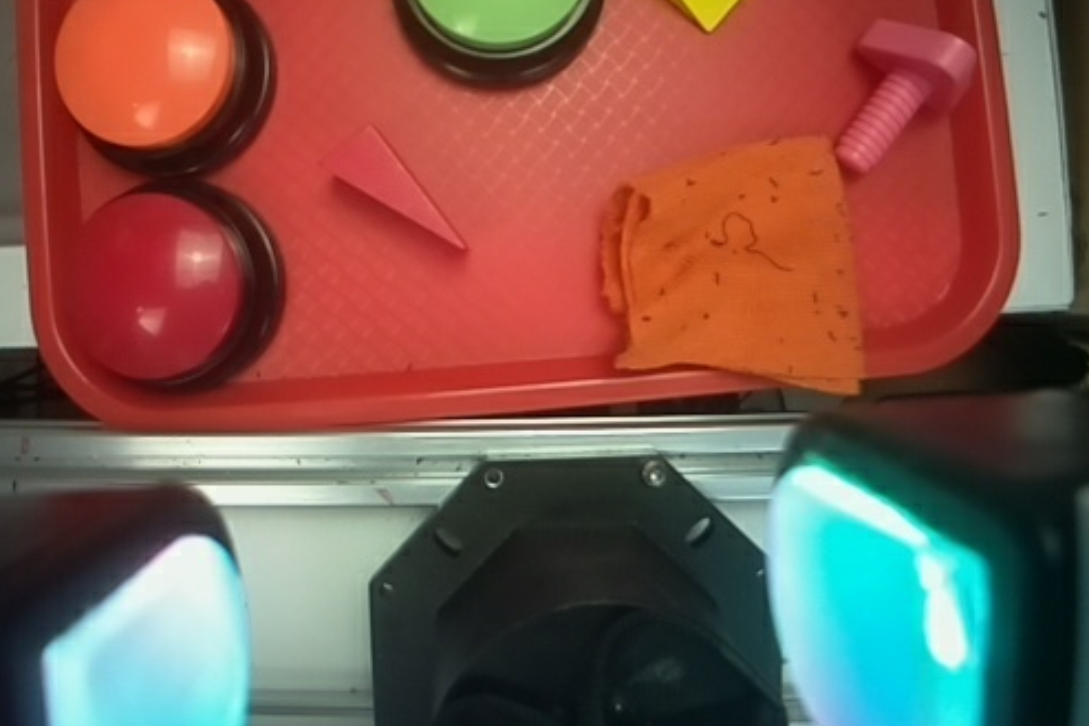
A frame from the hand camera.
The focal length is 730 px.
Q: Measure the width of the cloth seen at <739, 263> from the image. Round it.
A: Around 10 cm, I'd say.
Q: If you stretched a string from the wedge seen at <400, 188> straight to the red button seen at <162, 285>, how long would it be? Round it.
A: Close to 9 cm.
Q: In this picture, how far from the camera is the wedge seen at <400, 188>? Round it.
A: 28 cm, roughly.
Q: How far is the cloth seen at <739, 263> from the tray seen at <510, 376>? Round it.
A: Straight line: 10 cm.
